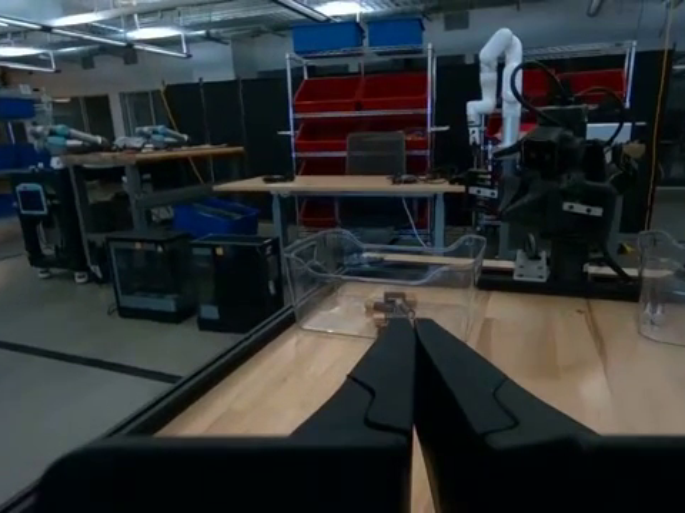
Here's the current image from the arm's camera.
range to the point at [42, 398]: 6.8 feet
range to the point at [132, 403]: 6.5 feet
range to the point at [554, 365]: 1.6 feet
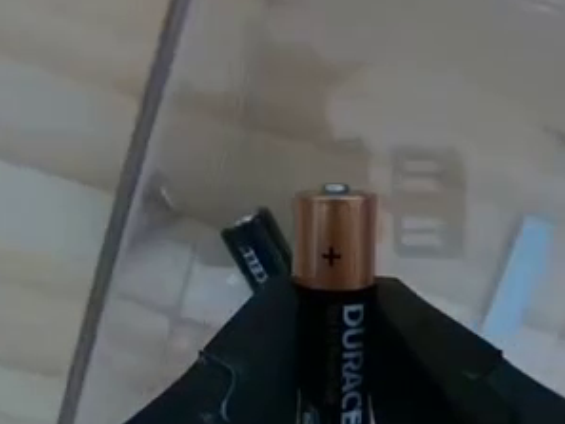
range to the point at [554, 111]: 0.5 feet
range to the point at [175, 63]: 0.5 feet
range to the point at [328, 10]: 0.5 feet
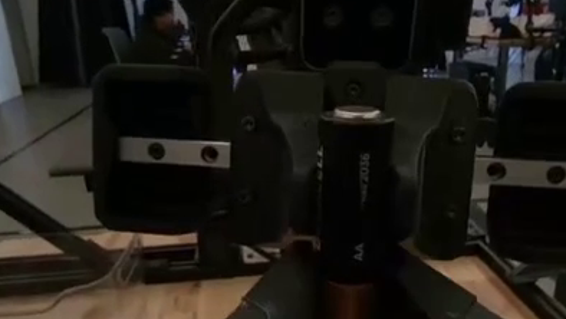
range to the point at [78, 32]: 18.8 feet
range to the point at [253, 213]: 0.5 feet
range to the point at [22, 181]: 11.1 feet
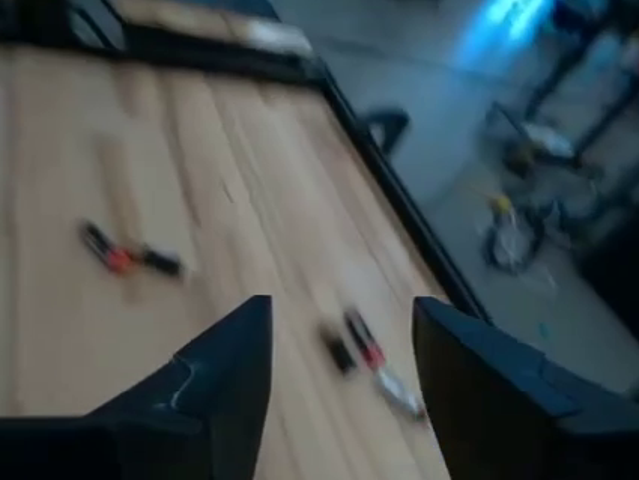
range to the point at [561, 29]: 12.9 feet
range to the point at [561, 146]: 9.8 feet
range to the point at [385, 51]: 10.9 feet
